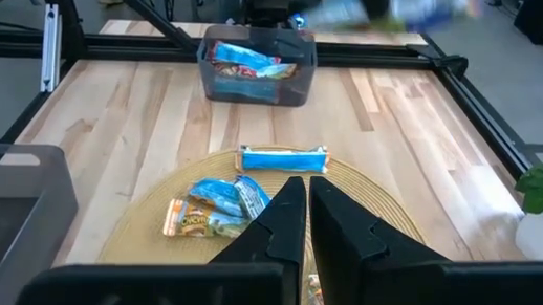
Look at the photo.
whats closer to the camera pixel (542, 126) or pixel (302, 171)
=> pixel (302, 171)
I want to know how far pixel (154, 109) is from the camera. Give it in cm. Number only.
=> 56.0
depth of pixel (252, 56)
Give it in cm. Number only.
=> 60.6
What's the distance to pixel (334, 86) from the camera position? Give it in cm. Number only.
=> 64.0
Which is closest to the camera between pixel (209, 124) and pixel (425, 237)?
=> pixel (425, 237)
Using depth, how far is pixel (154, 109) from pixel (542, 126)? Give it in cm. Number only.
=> 234.2
